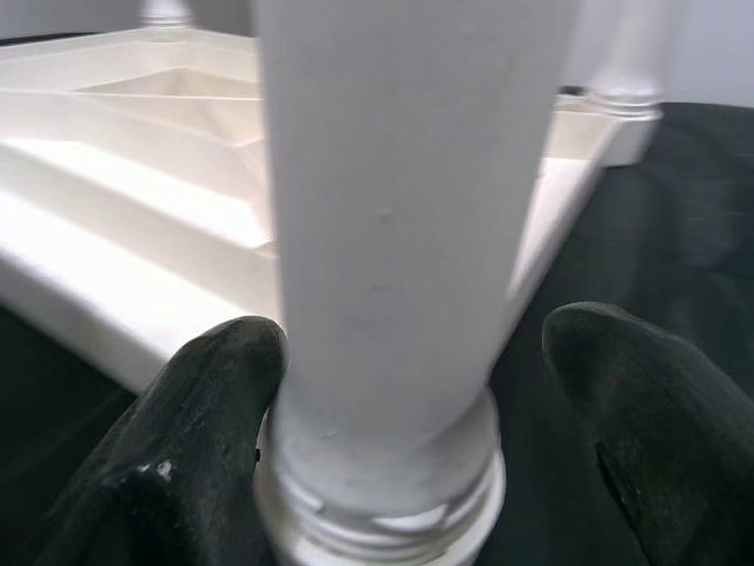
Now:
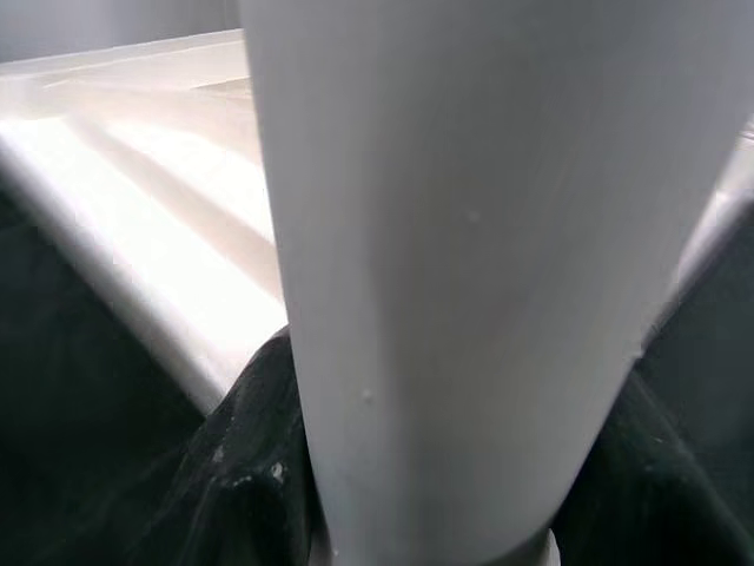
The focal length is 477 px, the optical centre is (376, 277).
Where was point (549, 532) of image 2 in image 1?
on the gripper
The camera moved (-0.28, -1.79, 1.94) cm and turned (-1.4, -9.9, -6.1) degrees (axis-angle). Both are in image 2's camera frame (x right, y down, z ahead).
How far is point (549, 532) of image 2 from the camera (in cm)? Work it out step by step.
In image 1: it moves with the camera, so can't triangulate
Depth by eye ≈ 6.3 cm
